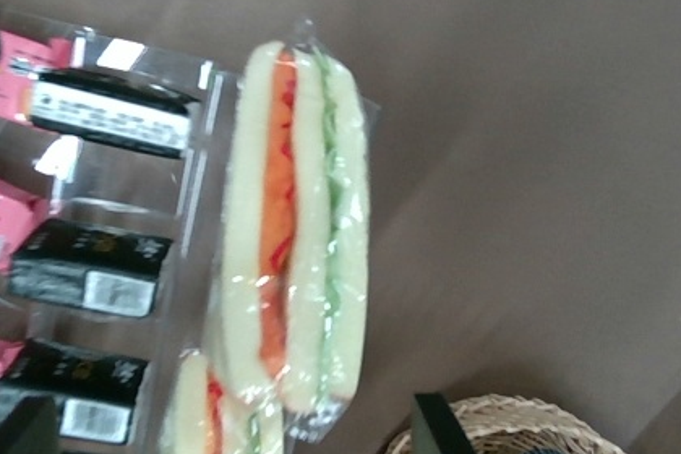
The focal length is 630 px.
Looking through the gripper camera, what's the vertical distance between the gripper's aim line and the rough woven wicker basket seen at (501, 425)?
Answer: Down by 0.138 metres
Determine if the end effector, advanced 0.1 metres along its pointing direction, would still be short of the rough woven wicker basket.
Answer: Yes
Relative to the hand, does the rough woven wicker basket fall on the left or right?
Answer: Right
